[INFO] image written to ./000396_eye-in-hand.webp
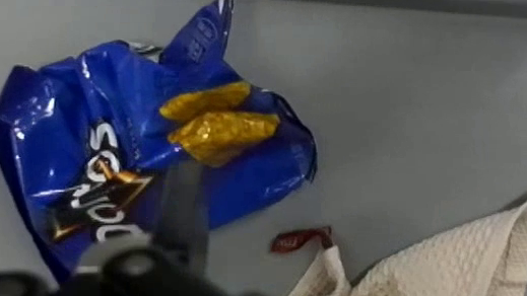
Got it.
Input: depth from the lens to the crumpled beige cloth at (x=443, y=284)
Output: Approximately 38.1 cm
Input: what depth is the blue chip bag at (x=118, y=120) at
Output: Approximately 30.7 cm
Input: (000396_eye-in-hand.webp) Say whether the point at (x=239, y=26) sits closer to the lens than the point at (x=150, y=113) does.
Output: Nope
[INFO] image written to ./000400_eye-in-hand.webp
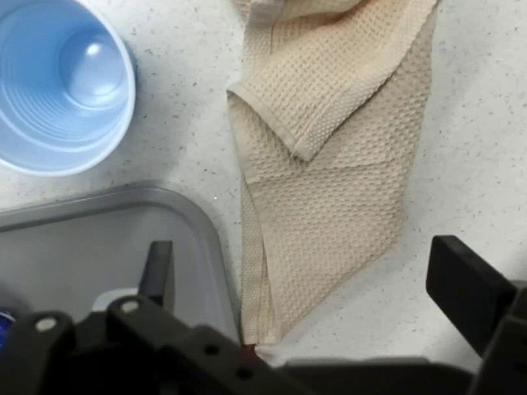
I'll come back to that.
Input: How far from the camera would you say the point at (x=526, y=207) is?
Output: Approximately 40.3 cm
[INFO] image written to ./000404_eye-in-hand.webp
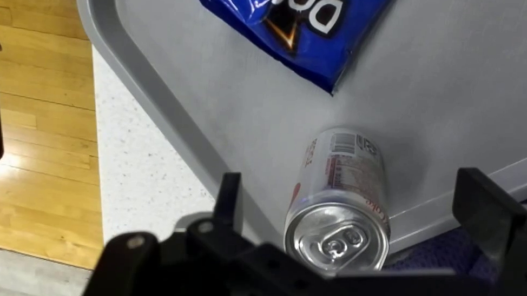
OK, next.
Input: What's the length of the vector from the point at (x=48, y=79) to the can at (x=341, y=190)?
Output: Approximately 138.3 cm
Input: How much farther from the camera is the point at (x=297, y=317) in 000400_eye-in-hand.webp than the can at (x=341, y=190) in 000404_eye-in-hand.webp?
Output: 18.5 cm
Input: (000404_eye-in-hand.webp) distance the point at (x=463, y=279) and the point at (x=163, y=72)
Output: Approximately 25.3 cm
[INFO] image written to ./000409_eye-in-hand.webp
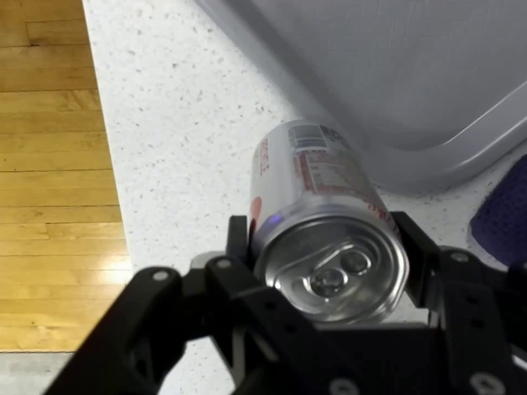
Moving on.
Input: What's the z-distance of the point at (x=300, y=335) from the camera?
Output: Approximately 8.7 cm
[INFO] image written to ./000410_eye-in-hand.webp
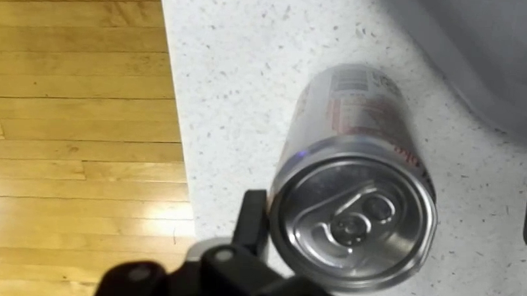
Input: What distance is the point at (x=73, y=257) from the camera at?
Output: Approximately 150.8 cm
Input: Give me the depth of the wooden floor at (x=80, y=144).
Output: Approximately 131.1 cm
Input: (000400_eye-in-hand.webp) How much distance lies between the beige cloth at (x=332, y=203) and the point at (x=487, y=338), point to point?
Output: Approximately 23.4 cm
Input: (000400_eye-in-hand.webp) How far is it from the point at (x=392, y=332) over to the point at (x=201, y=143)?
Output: Approximately 23.9 cm
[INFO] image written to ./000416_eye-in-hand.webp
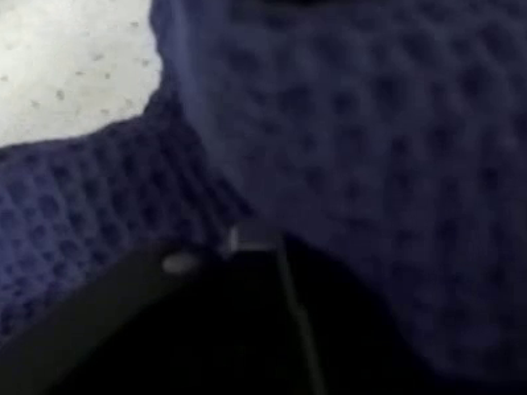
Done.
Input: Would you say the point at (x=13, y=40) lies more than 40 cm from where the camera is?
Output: Nope
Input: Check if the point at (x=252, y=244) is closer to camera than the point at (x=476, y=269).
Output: Nope
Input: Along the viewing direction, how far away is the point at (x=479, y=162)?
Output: Approximately 9.7 cm
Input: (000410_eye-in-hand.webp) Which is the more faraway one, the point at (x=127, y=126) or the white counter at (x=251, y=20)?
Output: The point at (x=127, y=126)
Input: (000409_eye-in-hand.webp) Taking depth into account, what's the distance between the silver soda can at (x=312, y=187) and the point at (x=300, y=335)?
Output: Approximately 7.4 cm
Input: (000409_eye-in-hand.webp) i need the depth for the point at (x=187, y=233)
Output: Approximately 27.0 cm
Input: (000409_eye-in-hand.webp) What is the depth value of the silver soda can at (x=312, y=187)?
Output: Approximately 15.2 cm
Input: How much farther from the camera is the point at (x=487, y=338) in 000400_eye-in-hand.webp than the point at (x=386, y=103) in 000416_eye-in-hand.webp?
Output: 3.9 cm
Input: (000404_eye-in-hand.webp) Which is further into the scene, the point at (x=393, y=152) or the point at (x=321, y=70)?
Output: The point at (x=393, y=152)
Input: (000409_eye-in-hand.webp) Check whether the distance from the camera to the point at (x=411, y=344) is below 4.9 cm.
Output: Nope
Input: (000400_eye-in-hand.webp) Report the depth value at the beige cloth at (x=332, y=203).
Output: Approximately 36.8 cm
